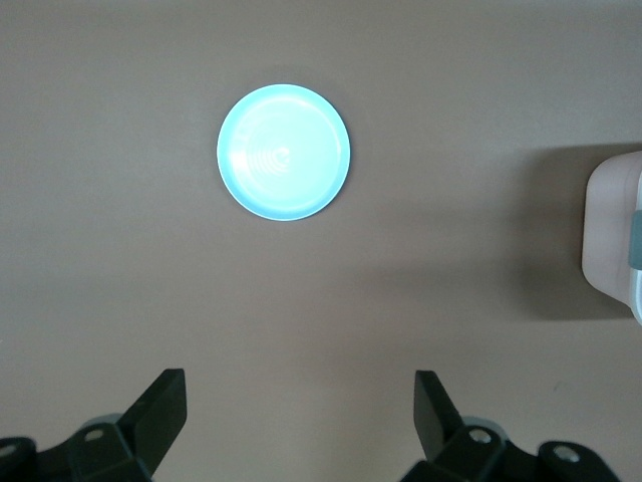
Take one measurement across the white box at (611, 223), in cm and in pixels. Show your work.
True size ≈ 18.3 cm
Edge pixels: (611, 158), (611, 297)
Apparent size = 297 - 158 = 139 px
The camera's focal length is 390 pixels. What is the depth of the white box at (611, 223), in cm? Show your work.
Depth = focal length * true size / apparent size = 390 * 18.3 / 139 = 51.3 cm
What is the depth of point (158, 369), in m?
0.61
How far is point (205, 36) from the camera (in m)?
0.54
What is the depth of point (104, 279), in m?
0.59
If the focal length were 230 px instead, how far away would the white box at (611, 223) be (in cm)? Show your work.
Depth = focal length * true size / apparent size = 230 * 18.3 / 139 = 30.3 cm
